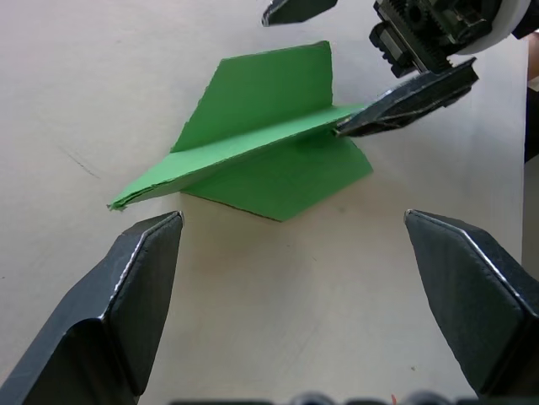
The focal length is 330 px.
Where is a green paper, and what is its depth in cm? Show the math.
Location: (255, 113)
Opposite edges: (219, 65), (244, 209)
Size in the image = √((244 − 219)² + (209 − 65)²) = 146 px
True size ≈ 6.4 cm
Distance from the camera = focal length × true size / size in the image = 330 × 6.4 / 146 = 14.5 cm
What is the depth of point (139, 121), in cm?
15.3
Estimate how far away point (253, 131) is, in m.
0.16
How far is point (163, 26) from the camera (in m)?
0.19
